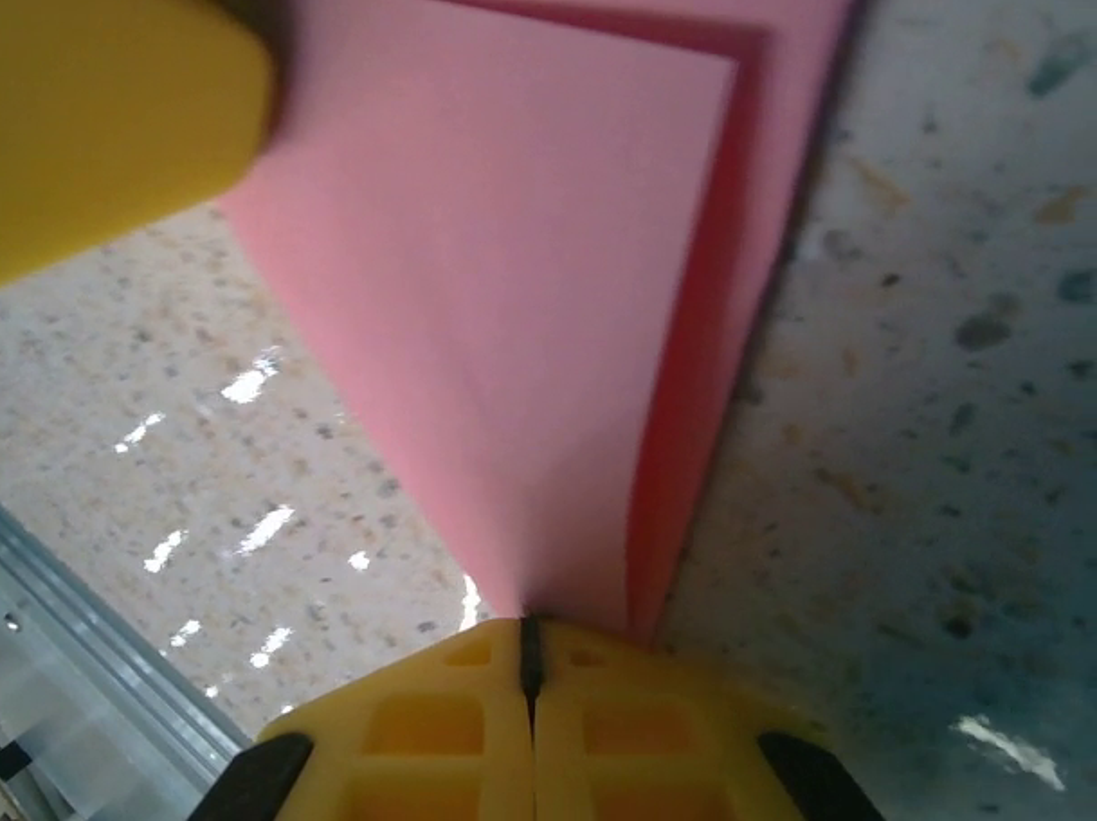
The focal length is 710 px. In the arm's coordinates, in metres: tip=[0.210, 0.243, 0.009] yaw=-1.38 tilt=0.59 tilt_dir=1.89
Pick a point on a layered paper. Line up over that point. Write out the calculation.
Layered paper: at (521, 281)
Where the gripper would land: (546, 642)
Offset right in the image ≈ -0.002 m
Offset up in the image ≈ 0.051 m
Image right, in the arm's axes = (cos(yaw), sin(yaw)) = (cos(-1.38), sin(-1.38)) = (0.190, -0.982)
Image up, in the arm's axes = (-sin(yaw), cos(yaw)) = (0.982, 0.190)
Move = offset right * image right + offset up * image up = -0.002 * (0.190, -0.982) + 0.051 * (0.982, 0.190) = (0.050, 0.012) m
Target = tip + move = (0.210, 0.243) + (0.050, 0.012) = (0.260, 0.255) m
Distance to move = sqrt(0.050^2 + 0.012^2) = 0.051 m
Lined up before moving (within 0.02 m)? 0.051 >= 0.02, so no
